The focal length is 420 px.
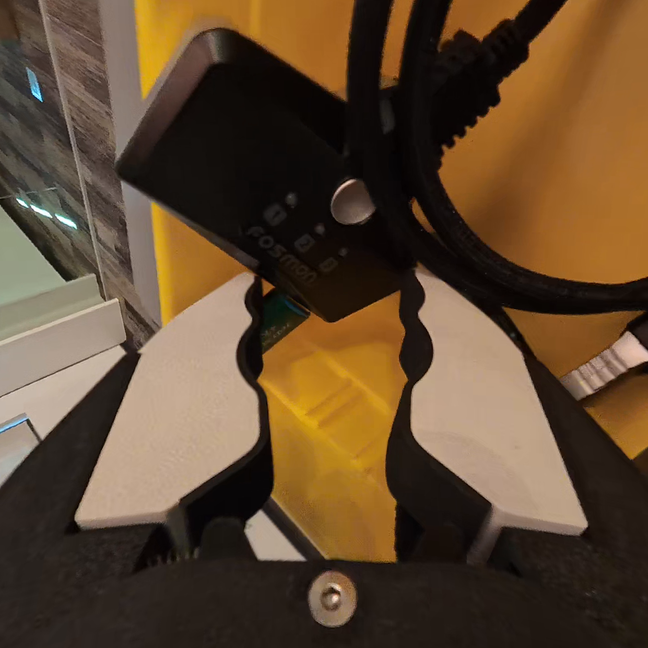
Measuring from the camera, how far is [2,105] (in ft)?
10.000

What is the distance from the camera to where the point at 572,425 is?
0.076 metres

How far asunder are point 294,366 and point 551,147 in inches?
4.71

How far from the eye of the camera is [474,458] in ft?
0.232

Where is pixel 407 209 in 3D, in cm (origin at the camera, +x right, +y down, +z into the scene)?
(2.2, -2.9, 10.4)

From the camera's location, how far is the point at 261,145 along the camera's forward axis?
0.091m

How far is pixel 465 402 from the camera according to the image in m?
0.081

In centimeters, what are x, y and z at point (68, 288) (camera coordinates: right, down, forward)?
(-179.1, -26.6, 303.7)

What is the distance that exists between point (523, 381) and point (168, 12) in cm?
10.6

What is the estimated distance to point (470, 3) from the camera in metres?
0.124

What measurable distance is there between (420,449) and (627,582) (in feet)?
0.103

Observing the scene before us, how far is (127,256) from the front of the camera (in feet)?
8.238

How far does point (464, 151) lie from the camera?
0.483 ft

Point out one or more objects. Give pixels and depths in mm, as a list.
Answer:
- yellow bin (597, 106): 116 mm
- switch (255, 176): 96 mm
- green plug (279, 322): 137 mm
